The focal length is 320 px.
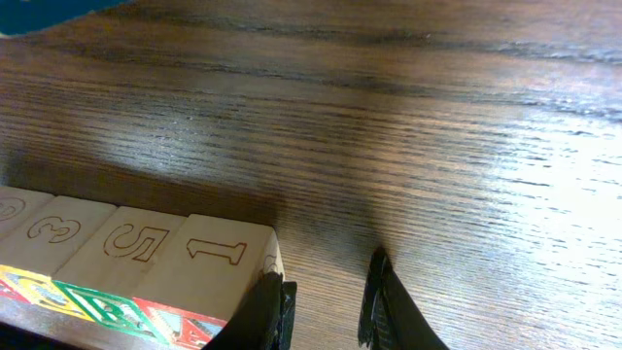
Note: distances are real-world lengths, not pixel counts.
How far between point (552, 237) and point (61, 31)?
0.122 m

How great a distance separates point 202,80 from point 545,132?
69mm

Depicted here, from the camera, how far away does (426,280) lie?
0.094m

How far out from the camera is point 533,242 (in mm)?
74

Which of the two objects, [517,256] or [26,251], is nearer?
[517,256]

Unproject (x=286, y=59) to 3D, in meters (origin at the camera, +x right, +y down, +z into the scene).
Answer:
(-0.004, -0.022, 0.062)

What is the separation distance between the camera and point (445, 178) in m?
0.069

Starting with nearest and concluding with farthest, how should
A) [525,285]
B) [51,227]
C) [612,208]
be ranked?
[612,208] → [525,285] → [51,227]

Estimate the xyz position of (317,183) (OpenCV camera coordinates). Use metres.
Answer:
(0.002, 0.002, 0.080)

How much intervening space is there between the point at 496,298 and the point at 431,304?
1.9 centimetres

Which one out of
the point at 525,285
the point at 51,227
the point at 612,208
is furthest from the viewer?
the point at 51,227

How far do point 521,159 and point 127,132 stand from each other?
0.316 ft

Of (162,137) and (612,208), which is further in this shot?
(162,137)

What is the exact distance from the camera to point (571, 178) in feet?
0.201

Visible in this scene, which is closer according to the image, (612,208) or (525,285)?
(612,208)

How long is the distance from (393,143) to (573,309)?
7.1 cm

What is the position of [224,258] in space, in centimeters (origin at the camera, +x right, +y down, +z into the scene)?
(-2.4, 2.4, 8.9)

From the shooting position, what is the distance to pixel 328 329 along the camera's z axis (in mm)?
132

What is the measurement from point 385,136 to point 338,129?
0.033 feet

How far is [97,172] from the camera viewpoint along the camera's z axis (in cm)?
10.4

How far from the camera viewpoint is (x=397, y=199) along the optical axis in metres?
0.077

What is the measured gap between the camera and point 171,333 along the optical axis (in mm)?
93

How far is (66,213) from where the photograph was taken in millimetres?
110
